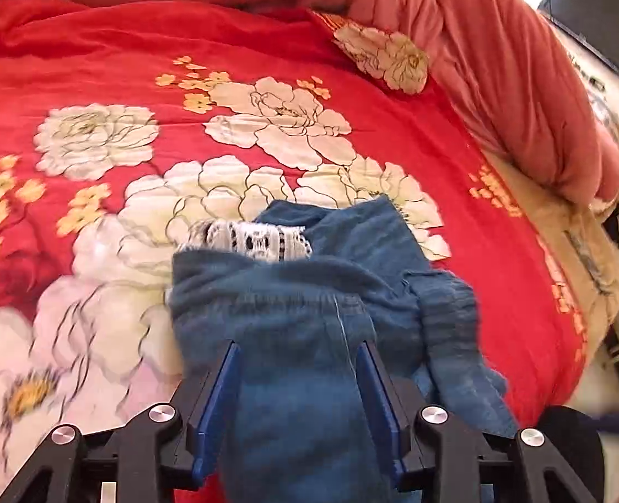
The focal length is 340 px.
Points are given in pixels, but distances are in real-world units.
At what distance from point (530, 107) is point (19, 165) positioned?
0.712m

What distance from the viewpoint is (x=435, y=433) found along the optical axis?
0.227ft

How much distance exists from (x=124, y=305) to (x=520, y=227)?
457 millimetres

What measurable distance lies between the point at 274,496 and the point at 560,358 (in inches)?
13.42

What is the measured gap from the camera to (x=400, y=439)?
7.0cm

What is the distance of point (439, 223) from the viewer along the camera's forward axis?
0.322 metres

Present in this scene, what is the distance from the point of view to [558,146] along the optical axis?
19.68 inches

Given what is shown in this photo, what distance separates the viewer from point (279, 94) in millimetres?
363

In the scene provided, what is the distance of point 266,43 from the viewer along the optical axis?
42.6cm

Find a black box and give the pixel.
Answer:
(599,19)

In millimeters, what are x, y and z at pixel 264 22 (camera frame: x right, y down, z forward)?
(-64, -346, 426)

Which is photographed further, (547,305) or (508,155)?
(508,155)

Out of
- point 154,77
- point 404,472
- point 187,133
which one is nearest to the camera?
point 404,472

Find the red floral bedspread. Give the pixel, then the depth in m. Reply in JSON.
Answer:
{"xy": [75, 81], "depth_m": 0.260}

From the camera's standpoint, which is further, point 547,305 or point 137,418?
point 547,305

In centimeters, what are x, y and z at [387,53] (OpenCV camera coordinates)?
(12.0, -30.1, 44.6)

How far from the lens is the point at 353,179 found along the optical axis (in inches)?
12.21

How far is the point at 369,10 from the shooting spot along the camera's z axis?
467 millimetres

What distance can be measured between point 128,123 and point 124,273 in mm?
157
